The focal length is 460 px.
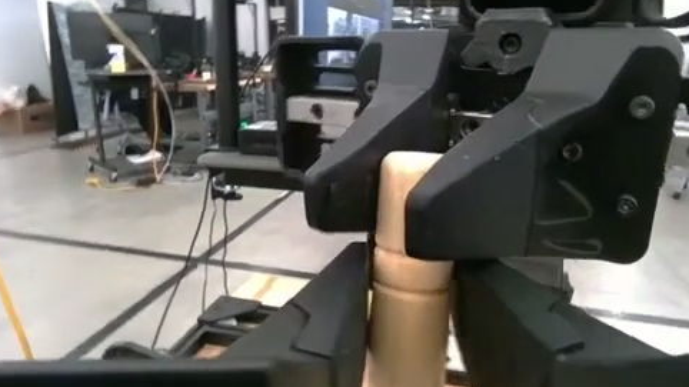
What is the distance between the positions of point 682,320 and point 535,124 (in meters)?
2.574

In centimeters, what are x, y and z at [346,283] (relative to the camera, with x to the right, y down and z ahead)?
(0.0, 1.6, 8.2)

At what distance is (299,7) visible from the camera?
0.729 metres

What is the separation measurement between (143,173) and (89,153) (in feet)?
3.500

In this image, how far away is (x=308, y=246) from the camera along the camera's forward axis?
9.465ft

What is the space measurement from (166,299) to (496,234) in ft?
8.058

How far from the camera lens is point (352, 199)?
0.294ft

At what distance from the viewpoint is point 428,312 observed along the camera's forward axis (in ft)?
0.293

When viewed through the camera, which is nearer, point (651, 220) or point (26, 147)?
point (651, 220)

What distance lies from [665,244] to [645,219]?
340.0 cm

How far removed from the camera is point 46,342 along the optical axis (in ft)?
6.485

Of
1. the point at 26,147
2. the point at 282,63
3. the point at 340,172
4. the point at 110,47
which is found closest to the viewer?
the point at 340,172

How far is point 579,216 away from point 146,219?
3.485 meters

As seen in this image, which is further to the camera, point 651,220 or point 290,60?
point 290,60

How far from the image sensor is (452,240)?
0.081 metres

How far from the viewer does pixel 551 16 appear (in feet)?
0.473

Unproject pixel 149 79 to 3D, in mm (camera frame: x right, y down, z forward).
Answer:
(-1749, -1029, 4166)

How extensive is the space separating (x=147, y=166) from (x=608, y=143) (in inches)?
178.01

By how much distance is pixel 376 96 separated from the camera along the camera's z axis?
11.9 cm

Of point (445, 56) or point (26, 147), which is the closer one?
point (445, 56)

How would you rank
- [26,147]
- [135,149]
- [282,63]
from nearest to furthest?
[282,63]
[135,149]
[26,147]

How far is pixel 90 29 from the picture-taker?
13.252ft

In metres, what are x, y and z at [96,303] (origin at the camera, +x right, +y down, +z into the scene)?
(-1.184, 0.525, 2.263)
